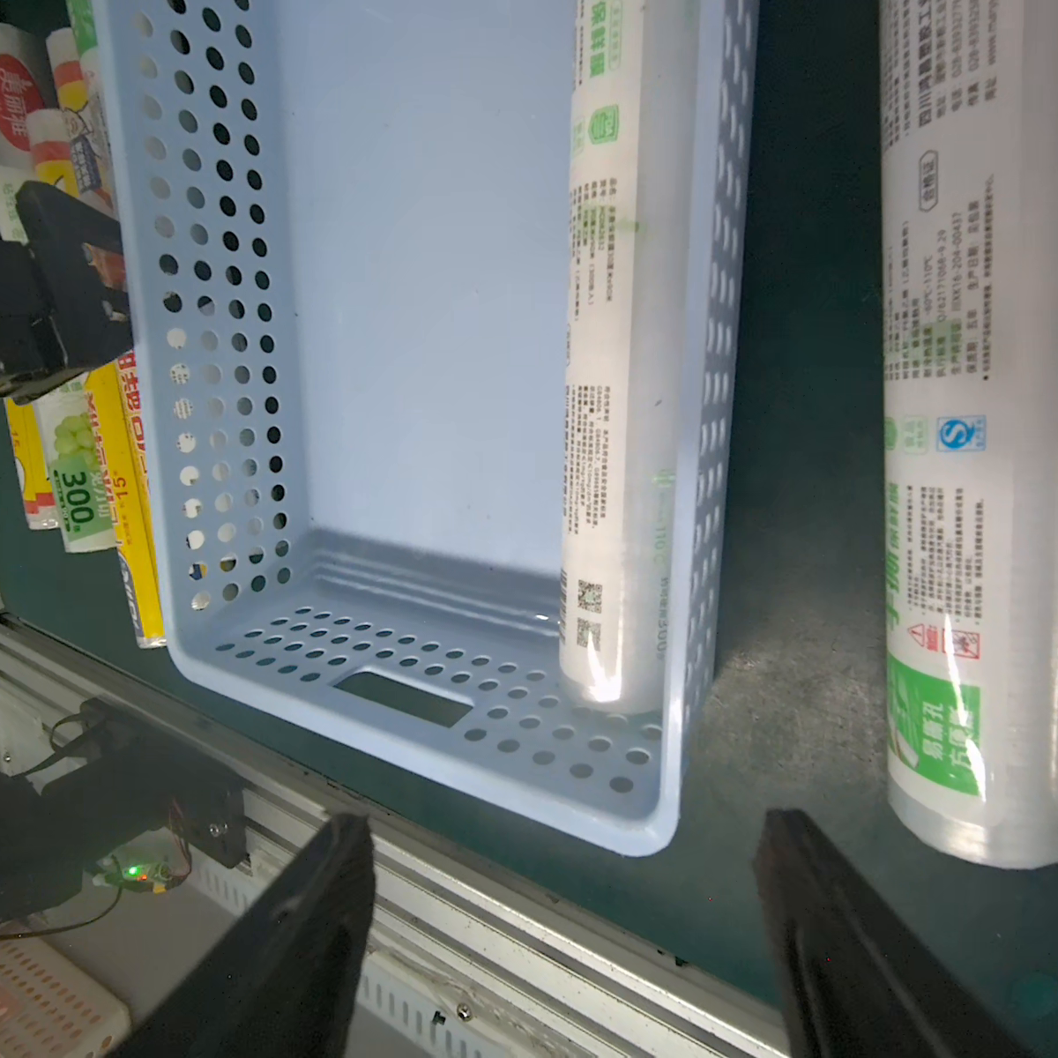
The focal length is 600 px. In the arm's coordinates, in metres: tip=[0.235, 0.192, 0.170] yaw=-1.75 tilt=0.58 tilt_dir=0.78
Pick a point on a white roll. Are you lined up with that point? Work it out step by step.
White roll: pixel (990, 71)
Where the gripper would land: (758, 600)
Gap right in the picture ≈ 0.055 m
Gap up in the picture ≈ 0.144 m
Picture right, in the arm's axes = (cos(yaw), sin(yaw)) = (cos(-1.75), sin(-1.75)) = (-0.178, -0.984)
Picture up, in the arm's axes = (-sin(yaw), cos(yaw)) = (0.984, -0.178)
Move = gap right * picture right + gap up * picture up = 0.055 * (-0.178, -0.984) + 0.144 * (0.984, -0.178) = (0.132, -0.080) m
New position = tip + move = (0.235, 0.192) + (0.132, -0.080) = (0.367, 0.112) m
Distance to move = sqrt(0.132^2 + (-0.080)^2) = 0.154 m
Lined up (within 0.02 m)? 0.154 >= 0.02, so no
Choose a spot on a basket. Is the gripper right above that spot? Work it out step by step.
Basket: pixel (338, 145)
Where the gripper would land: (758, 600)
Gap right in the picture ≈ -0.204 m
Gap up in the picture ≈ 0.190 m
Picture right, in the arm's axes = (cos(yaw), sin(yaw)) = (cos(-1.75), sin(-1.75)) = (-0.178, -0.984)
Picture up, in the arm's axes = (-sin(yaw), cos(yaw)) = (0.984, -0.178)
Move = gap right * picture right + gap up * picture up = -0.204 * (-0.178, -0.984) + 0.190 * (0.984, -0.178) = (0.223, 0.167) m
New position = tip + move = (0.235, 0.192) + (0.223, 0.167) = (0.458, 0.359) m
Distance to move = sqrt(0.223^2 + 0.167^2) = 0.279 m
Lined up (within 0.02 m)? 0.279 >= 0.02, so no
